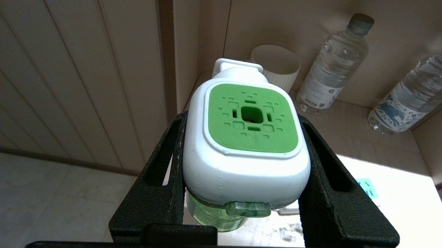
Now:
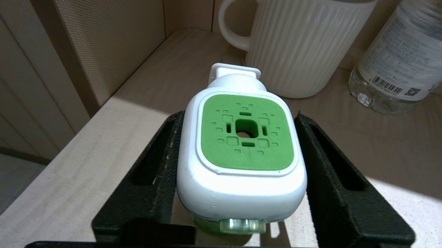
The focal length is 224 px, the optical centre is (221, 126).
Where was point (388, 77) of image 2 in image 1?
[310, 98]
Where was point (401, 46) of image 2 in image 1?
[313, 85]
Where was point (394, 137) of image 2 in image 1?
[316, 128]
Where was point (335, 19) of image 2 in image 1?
[279, 79]
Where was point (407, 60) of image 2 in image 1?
[316, 92]
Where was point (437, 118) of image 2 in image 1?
[341, 116]
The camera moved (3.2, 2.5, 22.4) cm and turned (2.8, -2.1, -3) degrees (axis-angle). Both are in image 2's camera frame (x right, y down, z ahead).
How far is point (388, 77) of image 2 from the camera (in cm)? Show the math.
Same point in image 1: (310, 98)
Lens distortion: small
With the camera's turn undone = (310, 98) rotated by (-2.8, 2.1, 3) degrees = (320, 114)
Parallax in x = 320 − 388 = -68 px
Pixels from centre = 320 − 221 = 99 px
Depth = (focal length × move right − pixels from centre × move ahead) ÷ parallax = (224 × 3.2 − 99 × 22.4) ÷ (-68) = (716.8 − 2217.6) ÷ (-68) = -1500.8 ÷ (-68) = 22.1 cm
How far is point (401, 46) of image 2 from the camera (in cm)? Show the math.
Same point in image 1: (313, 85)
Lens distortion: small
With the camera's turn undone = (313, 85) rotated by (-2.8, 2.1, 3) degrees = (324, 101)
Parallax in x = 324 − 401 = -77 px
Pixels from centre = 324 − 221 = 103 px
Depth = (focal length × move right − pixels from centre × move ahead) ÷ parallax = (224 × 3.2 − 103 × 22.4) ÷ (-77) = (716.8 − 2307.2) ÷ (-77) = -1590.4 ÷ (-77) = 20.7 cm
